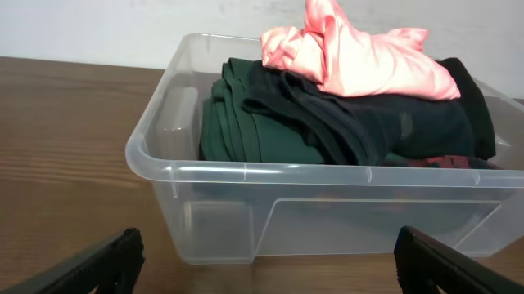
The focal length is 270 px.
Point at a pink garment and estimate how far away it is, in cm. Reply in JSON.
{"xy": [361, 60], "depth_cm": 23.9}
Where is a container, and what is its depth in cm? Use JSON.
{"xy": [246, 213], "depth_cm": 19.9}
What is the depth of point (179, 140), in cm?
24.2
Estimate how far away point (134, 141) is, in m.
0.167
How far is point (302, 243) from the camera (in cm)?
24.6
